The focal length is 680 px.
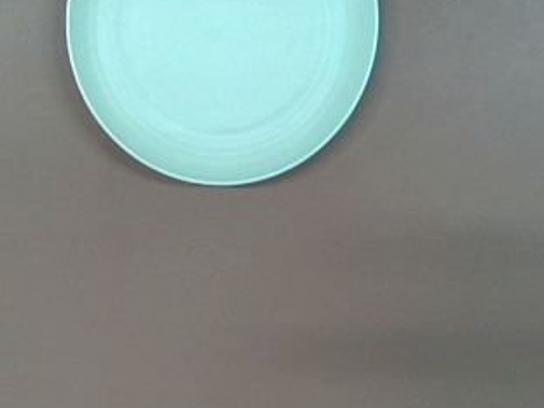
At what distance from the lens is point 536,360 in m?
0.60

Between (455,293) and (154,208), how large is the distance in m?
0.26

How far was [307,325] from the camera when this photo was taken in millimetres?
576

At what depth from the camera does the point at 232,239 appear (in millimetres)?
556

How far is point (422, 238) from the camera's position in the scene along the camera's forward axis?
22.45 inches

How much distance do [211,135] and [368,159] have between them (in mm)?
126

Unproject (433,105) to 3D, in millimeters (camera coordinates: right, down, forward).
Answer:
(124, -75, 550)

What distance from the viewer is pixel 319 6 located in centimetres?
52.2

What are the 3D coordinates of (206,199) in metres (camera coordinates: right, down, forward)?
(-0.054, -0.003, 0.547)

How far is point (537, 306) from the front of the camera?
0.59m

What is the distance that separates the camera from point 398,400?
59.7cm

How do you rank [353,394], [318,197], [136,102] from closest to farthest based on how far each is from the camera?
[136,102] → [318,197] → [353,394]

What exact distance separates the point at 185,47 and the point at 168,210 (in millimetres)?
127

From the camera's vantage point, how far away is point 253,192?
1.804 feet

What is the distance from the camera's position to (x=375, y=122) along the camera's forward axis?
0.55 metres

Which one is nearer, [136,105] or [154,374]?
[136,105]

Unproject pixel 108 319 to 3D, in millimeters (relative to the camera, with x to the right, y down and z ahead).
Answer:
(-139, 99, 559)

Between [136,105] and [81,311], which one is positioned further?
[81,311]

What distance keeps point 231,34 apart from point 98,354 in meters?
0.29

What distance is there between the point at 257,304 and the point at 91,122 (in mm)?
201

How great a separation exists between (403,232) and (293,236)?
0.295ft

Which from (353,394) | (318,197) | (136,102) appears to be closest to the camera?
(136,102)
